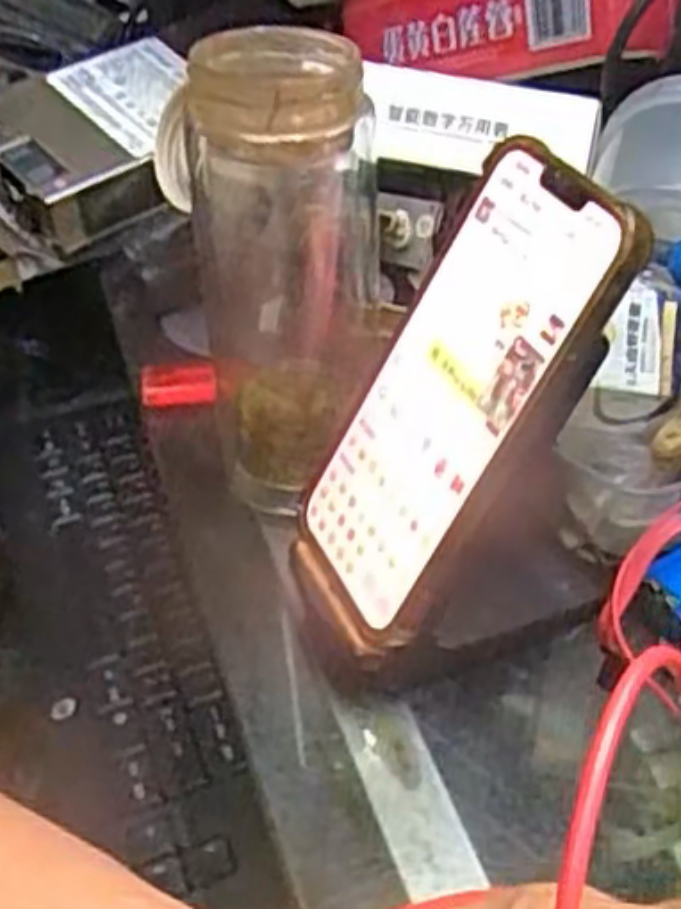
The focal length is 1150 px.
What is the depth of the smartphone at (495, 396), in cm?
38.3
